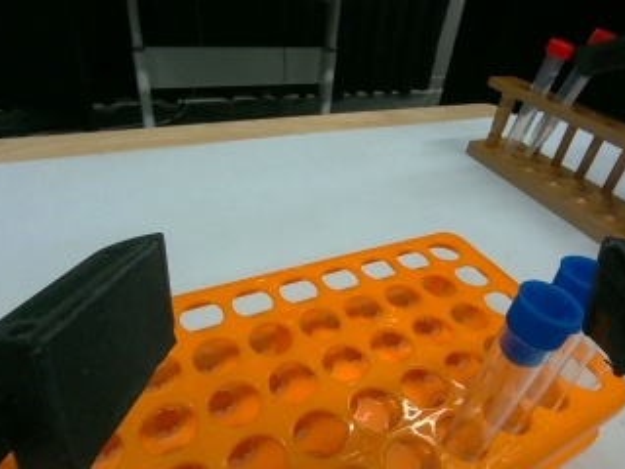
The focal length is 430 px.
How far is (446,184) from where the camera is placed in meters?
0.406

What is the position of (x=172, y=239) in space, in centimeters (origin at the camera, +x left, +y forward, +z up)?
(9.7, 30.3, -0.3)

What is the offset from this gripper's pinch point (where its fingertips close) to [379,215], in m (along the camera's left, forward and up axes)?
(-0.040, 0.238, 0.023)

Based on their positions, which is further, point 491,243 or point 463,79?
point 463,79

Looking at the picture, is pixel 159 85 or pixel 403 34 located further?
pixel 403 34

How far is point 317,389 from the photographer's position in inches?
6.21

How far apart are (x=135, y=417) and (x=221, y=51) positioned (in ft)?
5.733

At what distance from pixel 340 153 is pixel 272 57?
1.509 metres

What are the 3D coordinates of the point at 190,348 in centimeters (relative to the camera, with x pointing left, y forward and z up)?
(4.7, 16.9, -4.5)

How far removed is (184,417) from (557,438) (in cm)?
13.4

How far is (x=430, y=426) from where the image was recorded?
0.148m

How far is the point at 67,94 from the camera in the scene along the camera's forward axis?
1.549 m

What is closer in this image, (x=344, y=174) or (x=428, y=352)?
(x=428, y=352)

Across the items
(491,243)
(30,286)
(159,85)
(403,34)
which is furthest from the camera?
(403,34)

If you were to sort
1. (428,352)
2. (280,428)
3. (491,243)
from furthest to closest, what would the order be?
(491,243) → (428,352) → (280,428)

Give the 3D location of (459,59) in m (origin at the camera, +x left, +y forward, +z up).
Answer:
(-0.540, 1.516, 0.640)

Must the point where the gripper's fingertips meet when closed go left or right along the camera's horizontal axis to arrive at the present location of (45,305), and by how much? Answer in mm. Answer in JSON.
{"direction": "left", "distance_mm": 55}

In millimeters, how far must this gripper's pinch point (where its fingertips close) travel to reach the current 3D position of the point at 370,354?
73

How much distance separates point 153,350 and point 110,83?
7.402 ft

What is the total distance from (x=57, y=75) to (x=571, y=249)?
67.30 inches

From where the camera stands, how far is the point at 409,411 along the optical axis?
0.500ft

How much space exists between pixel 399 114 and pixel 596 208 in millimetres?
320

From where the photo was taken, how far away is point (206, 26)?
6.090 feet

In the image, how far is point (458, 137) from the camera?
0.507 meters

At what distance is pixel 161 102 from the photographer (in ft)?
6.991

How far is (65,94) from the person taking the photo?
1.553 m

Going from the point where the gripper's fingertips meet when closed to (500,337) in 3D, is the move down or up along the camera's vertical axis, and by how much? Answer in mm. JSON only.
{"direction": "down", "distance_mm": 20}
